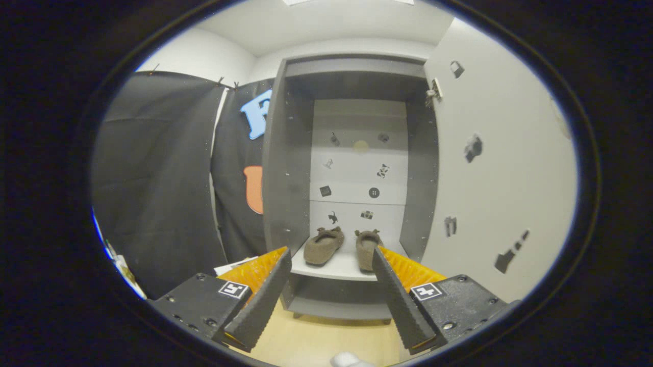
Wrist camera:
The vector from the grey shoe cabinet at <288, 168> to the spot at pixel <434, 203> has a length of 36.1 cm.
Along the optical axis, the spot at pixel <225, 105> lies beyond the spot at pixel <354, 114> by 29.9 cm.
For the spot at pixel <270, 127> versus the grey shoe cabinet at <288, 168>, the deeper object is the grey shoe cabinet at <288, 168>.
